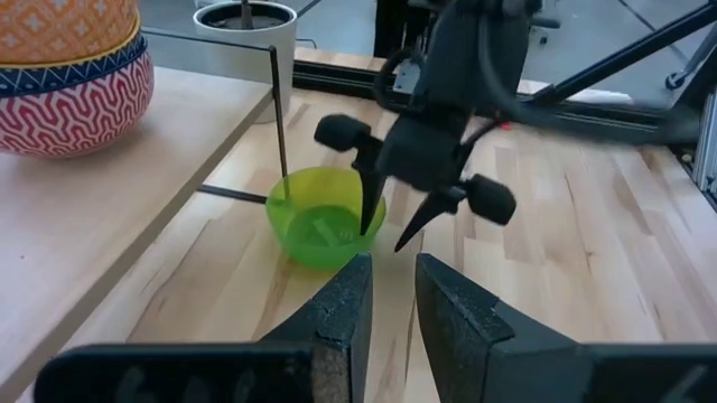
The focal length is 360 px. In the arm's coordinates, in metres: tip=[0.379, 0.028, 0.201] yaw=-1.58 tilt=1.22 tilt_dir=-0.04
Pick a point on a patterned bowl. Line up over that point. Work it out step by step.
Patterned bowl: pixel (56, 31)
Spot straight below the gripper: below the image
Offset right in the image ≈ -0.158 m
Offset up in the image ≈ 0.114 m
Image right, in the arm's axes = (cos(yaw), sin(yaw)) = (cos(-1.58), sin(-1.58)) = (-0.009, -1.000)
Image up, in the arm's axes = (-sin(yaw), cos(yaw)) = (1.000, -0.009)
Move = offset right × image right + offset up × image up = -0.158 × (-0.009, -1.000) + 0.114 × (1.000, -0.009) = (0.115, 0.157) m
Target = tip + move = (0.379, 0.028) + (0.115, 0.157) = (0.494, 0.185) m
Distance to move = √(0.115² + 0.157²) = 0.195 m
Lined up before moving (within 0.02 m)? 0.195 ≥ 0.02, so no
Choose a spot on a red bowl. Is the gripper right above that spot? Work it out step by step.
Red bowl: pixel (61, 123)
Spot straight below the gripper: below the image
Offset right in the image ≈ -0.171 m
Offset up in the image ≈ 0.105 m
Image right, in the arm's axes = (cos(yaw), sin(yaw)) = (cos(-1.58), sin(-1.58)) = (-0.009, -1.000)
Image up, in the arm's axes = (-sin(yaw), cos(yaw)) = (1.000, -0.009)
Move = offset right × image right + offset up × image up = -0.171 × (-0.009, -1.000) + 0.105 × (1.000, -0.009) = (0.107, 0.170) m
Target = tip + move = (0.379, 0.028) + (0.107, 0.170) = (0.486, 0.198) m
Distance to move = √(0.107² + 0.170²) = 0.201 m
Lined up (within 0.02 m)? 0.201 ≥ 0.02, so no
